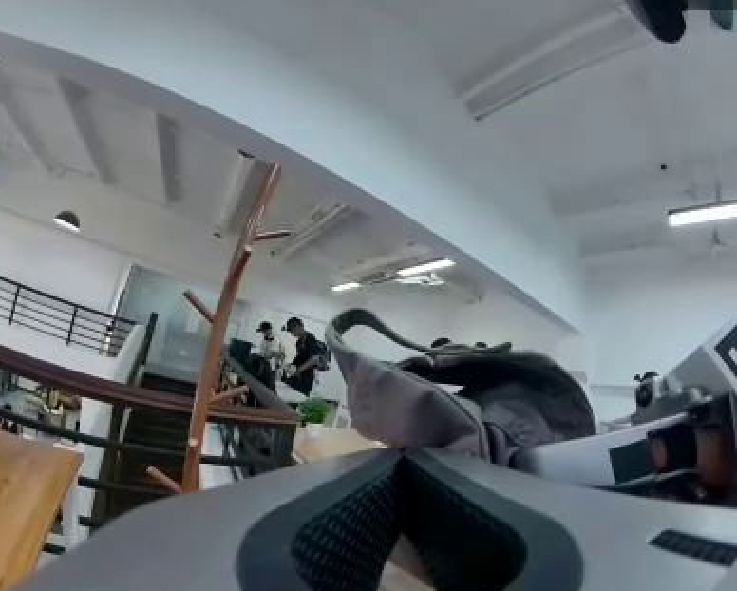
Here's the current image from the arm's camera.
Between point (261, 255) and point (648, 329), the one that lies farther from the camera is point (261, 255).
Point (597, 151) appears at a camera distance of 201 cm.
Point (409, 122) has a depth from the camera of 175 cm.
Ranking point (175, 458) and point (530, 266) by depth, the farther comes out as point (175, 458).
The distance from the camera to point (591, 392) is 286 cm.
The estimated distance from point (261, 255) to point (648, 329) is 719 cm.
